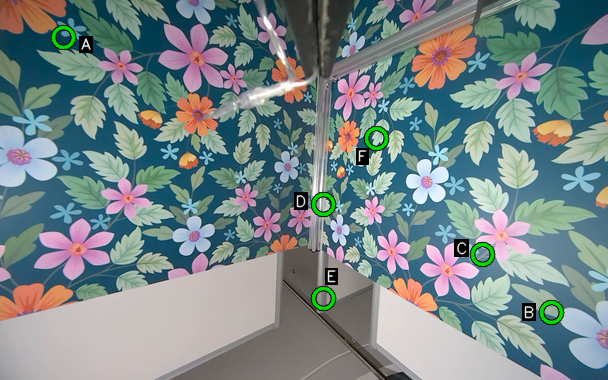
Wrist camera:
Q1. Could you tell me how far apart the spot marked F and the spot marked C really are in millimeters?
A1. 319 mm

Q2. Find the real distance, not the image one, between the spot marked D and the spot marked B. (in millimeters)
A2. 523 mm

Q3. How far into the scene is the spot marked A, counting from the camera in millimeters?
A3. 363 mm

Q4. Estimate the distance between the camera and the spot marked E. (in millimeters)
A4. 823 mm

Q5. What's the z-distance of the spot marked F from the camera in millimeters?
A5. 548 mm

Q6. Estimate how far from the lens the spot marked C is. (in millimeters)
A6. 374 mm

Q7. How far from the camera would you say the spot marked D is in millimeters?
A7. 709 mm

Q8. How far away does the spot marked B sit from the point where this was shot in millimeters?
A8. 309 mm

